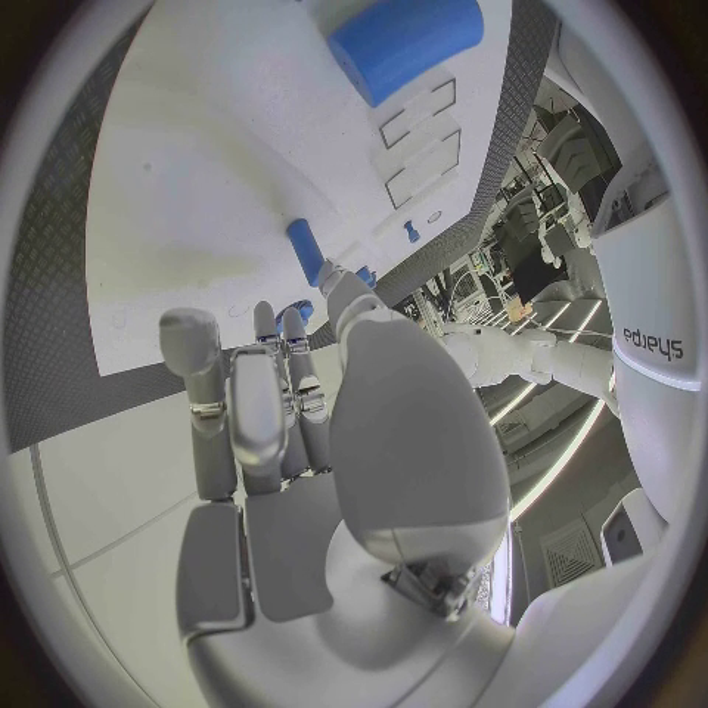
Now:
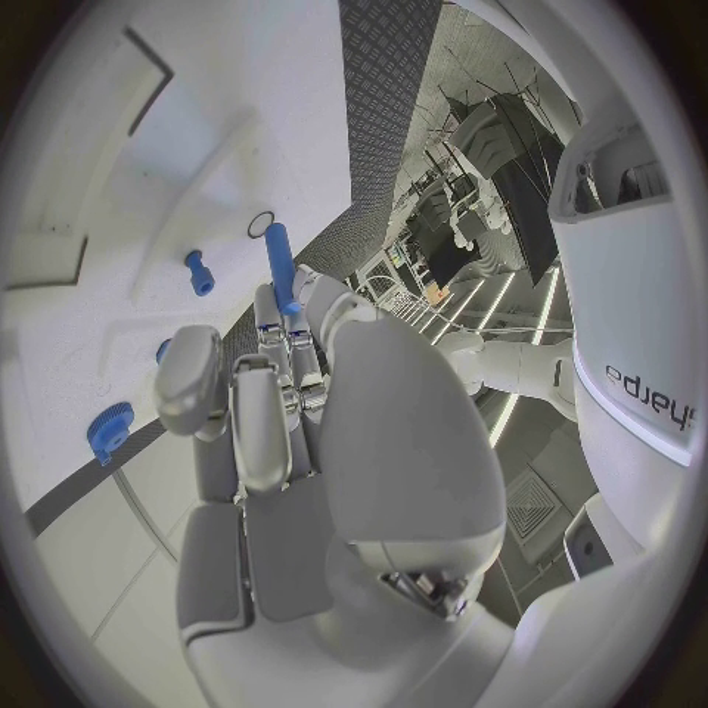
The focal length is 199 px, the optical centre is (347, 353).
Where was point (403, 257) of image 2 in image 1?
[486, 265]
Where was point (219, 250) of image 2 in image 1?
[413, 223]
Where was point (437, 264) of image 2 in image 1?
[522, 278]
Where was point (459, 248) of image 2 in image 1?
[546, 263]
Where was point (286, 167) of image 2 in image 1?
[452, 191]
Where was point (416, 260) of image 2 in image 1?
[500, 270]
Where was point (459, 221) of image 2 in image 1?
[547, 234]
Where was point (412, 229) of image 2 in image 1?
[498, 236]
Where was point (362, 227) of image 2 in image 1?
[468, 229]
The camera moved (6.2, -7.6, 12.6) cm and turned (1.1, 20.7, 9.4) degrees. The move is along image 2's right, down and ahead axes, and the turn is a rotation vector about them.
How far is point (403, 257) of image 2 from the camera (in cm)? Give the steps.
Same point in image 1: (486, 265)
Lens distortion: too large to triangulate
Estimated depth ≈ 286.7 cm
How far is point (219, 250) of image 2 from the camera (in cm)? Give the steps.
Same point in image 1: (413, 223)
Lens distortion: too large to triangulate
Estimated depth ≈ 10.9 cm
